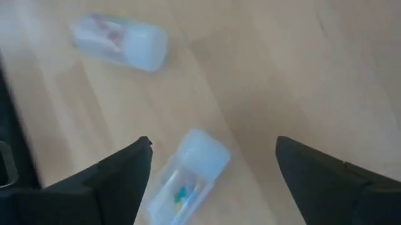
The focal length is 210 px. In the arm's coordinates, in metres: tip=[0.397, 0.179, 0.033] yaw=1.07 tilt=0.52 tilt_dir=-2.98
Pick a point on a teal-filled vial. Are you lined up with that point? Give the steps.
Teal-filled vial: at (187, 176)
Spot straight below the gripper: (226, 143)
Gap right in the picture ~ -0.022 m
Gap up in the picture ~ -0.020 m
Picture right, in the arm's axes = (cos(yaw), sin(yaw)) = (cos(1.07), sin(1.07)) = (0.480, 0.877)
Picture up, in the arm's axes = (-sin(yaw), cos(yaw)) = (-0.877, 0.480)
Move = gap right * picture right + gap up * picture up = -0.022 * (0.480, 0.877) + (-0.020) * (-0.877, 0.480) = (0.007, -0.029) m
Target = tip + move = (0.397, 0.179) + (0.007, -0.029) = (0.404, 0.150) m
Length of the move = sqrt(0.007**2 + (-0.029)**2) = 0.030 m
Lined up (within 0.02 m)? 0.030 >= 0.02, so no
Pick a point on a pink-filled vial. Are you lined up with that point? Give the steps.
Pink-filled vial: at (118, 40)
Spot straight below the gripper: (226, 143)
Gap right in the picture ~ -0.070 m
Gap up in the picture ~ 0.067 m
Picture right, in the arm's axes = (cos(yaw), sin(yaw)) = (cos(1.07), sin(1.07)) = (0.480, 0.877)
Picture up, in the arm's axes = (-sin(yaw), cos(yaw)) = (-0.877, 0.480)
Move = gap right * picture right + gap up * picture up = -0.070 * (0.480, 0.877) + 0.067 * (-0.877, 0.480) = (-0.092, -0.029) m
Target = tip + move = (0.397, 0.179) + (-0.092, -0.029) = (0.305, 0.150) m
Length of the move = sqrt((-0.092)**2 + (-0.029)**2) = 0.096 m
Lined up (within 0.02 m)? 0.096 >= 0.02, so no
